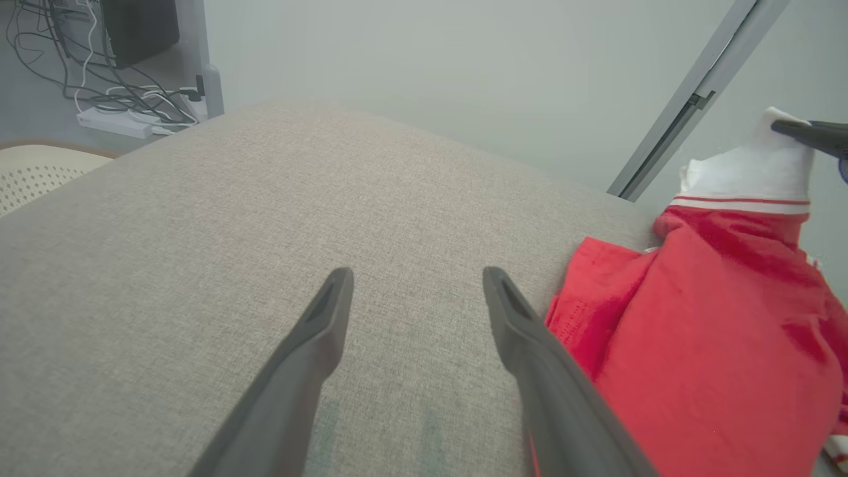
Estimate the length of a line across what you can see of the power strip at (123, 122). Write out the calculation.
True span ≈ 20.9 cm
Edge pixels: (77, 114), (152, 128)
Span in pixels = √((152 − 77)² + (128 − 114)²) = 76 px
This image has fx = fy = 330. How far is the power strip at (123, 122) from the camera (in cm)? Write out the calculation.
Depth = focal length × true span ÷ span in pixels = 330 × 20.9 ÷ 76 = 90.7 cm
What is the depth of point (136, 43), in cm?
102.2
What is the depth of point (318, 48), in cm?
63.7
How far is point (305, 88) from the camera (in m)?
0.693
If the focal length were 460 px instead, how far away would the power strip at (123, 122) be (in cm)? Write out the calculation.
Depth = focal length × true span ÷ span in pixels = 460 × 20.9 ÷ 76 = 126.5 cm
